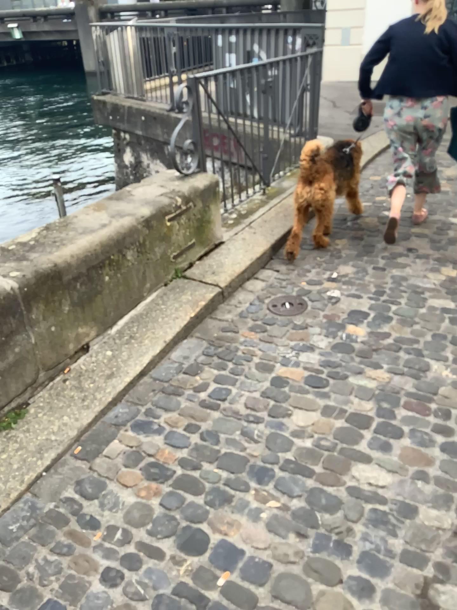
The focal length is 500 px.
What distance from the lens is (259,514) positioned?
166 cm

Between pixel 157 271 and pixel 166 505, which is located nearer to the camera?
pixel 166 505

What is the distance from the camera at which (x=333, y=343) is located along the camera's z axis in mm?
2463

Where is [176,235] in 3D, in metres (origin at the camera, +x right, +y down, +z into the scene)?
(-0.31, -0.38, 3.02)

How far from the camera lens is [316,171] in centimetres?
309

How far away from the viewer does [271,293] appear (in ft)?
9.79

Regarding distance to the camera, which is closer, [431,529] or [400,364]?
[431,529]

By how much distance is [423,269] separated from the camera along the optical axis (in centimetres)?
304

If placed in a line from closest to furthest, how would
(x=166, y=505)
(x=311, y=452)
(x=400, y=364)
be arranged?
1. (x=166, y=505)
2. (x=311, y=452)
3. (x=400, y=364)

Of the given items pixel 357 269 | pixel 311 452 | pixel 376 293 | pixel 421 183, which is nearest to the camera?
pixel 311 452

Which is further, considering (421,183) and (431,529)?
(421,183)

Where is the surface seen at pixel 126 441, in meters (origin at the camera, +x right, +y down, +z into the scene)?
(-0.41, 0.57, 2.01)

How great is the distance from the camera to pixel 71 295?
2.30 meters

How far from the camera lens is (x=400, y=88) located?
9.85 feet

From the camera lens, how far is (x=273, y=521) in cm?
163

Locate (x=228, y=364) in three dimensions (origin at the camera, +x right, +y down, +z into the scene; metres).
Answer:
(0.00, 0.32, 2.39)

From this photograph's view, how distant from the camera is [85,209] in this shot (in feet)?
8.89

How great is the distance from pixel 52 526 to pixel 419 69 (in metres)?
3.01

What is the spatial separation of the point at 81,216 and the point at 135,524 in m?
1.61

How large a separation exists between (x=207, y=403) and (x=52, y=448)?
2.14 ft

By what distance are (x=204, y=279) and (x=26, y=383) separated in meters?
1.24

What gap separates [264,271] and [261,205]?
988mm

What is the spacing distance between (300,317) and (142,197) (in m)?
1.13
